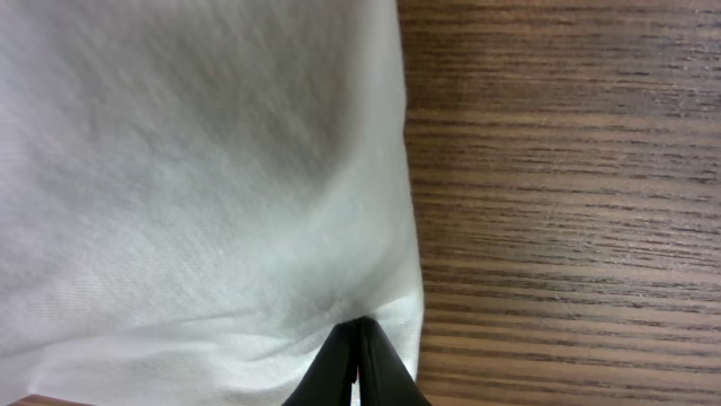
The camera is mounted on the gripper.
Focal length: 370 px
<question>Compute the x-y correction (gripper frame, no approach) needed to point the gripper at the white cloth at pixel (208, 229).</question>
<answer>Left: 37 mm / up: 26 mm.</answer>
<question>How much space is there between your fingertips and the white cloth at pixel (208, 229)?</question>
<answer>47 mm.</answer>
